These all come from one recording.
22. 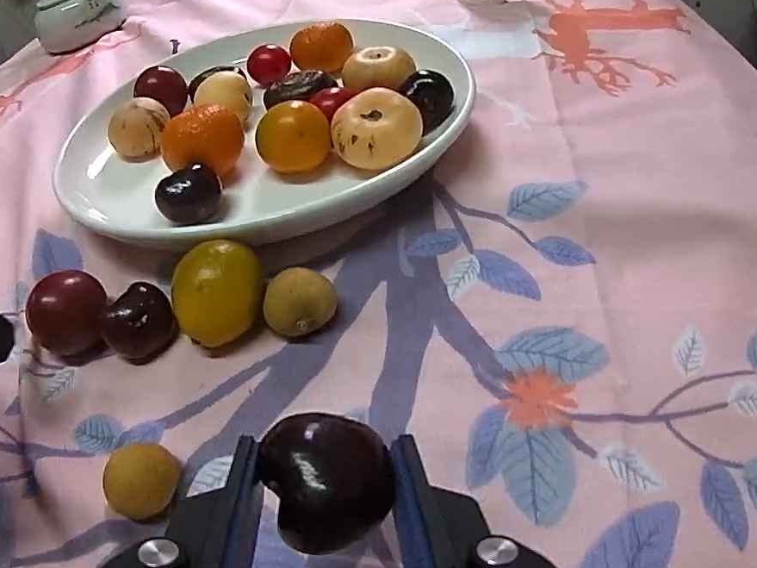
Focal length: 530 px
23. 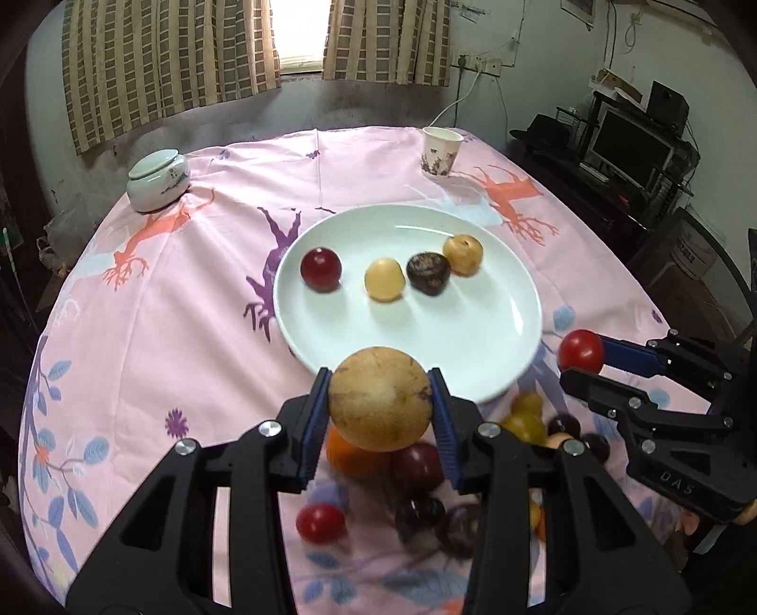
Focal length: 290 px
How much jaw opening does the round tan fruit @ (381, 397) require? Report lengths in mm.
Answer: Approximately 37 millimetres.
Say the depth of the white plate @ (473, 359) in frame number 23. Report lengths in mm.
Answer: Approximately 243 millimetres.
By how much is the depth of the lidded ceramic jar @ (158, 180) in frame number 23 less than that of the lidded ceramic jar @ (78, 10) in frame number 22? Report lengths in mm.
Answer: 180 millimetres.
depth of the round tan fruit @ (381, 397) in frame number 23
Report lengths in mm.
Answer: Approximately 95 millimetres.
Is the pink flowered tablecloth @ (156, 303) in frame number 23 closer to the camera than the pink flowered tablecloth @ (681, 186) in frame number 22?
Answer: No.
